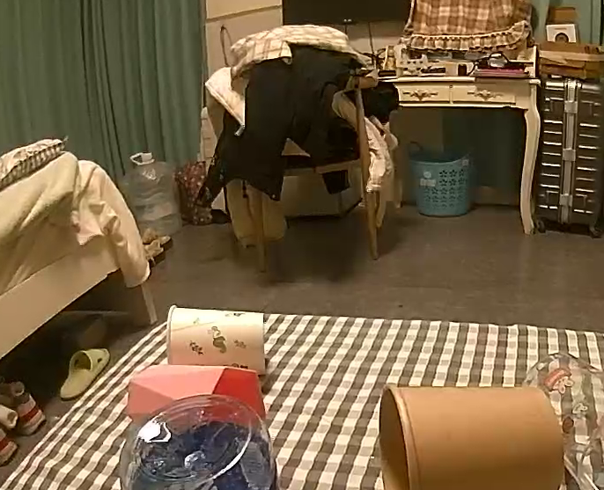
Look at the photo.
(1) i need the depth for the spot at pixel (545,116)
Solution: 2.13 m
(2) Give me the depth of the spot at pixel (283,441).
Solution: 0.37 m
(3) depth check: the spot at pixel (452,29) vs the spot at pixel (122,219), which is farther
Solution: the spot at pixel (452,29)
